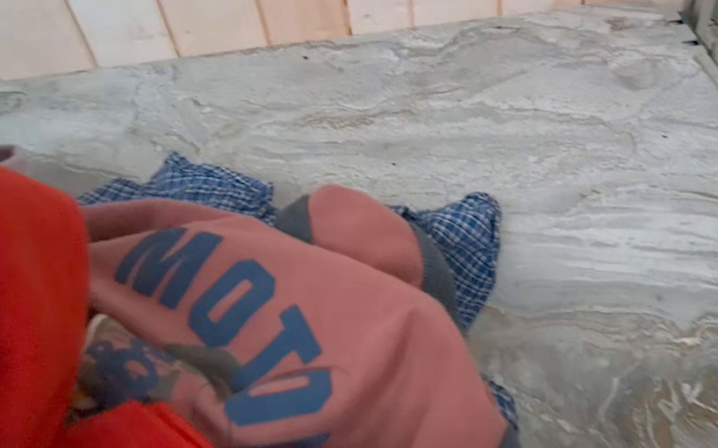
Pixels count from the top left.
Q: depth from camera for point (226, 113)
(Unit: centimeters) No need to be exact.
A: 40 centimeters
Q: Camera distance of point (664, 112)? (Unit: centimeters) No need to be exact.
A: 32 centimeters
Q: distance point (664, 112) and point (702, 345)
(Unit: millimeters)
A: 153 millimeters
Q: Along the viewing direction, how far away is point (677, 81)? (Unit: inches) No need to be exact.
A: 13 inches
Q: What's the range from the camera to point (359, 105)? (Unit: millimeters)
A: 383 millimeters
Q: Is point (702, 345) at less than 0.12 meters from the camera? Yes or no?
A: No
